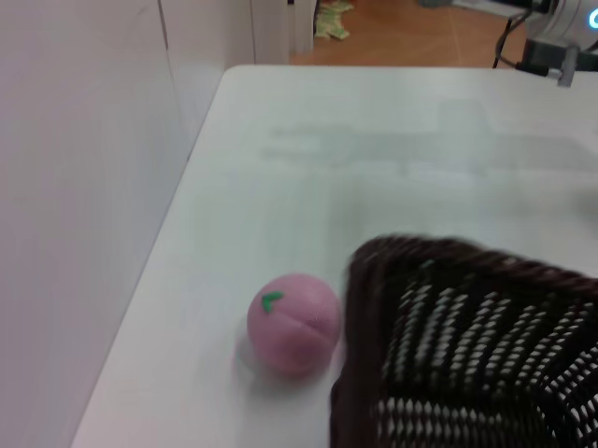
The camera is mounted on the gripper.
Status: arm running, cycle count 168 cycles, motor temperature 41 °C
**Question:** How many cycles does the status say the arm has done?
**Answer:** The status gives a cycle count of 168 cycles.

**Question:** Is it the table at (374,141) or the basket at (467,345) that's closer to the camera?
**Answer:** the basket

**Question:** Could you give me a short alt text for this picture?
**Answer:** A pink peach with a green leaf sits beside a dark basket on a white table.

**Question:** The pink peach at (294,322) nearer to the lens than pixel (217,137)? Yes or no?
**Answer:** yes

**Question:** I'd like to know the distance between pixel (326,75) and the pink peach at (294,322).
**Answer:** 42.7 centimetres

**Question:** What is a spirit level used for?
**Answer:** A spirit level is used to check whether a surface is perfectly horizontal or vertical.

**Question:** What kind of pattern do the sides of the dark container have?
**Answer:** An open lattice with rows of holes

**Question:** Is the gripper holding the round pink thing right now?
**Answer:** No, it's resting on the table

**Question:** Measure the straight-line distance from the table at (374,141) to the basket at (467,345).
**Answer:** 29.7 centimetres

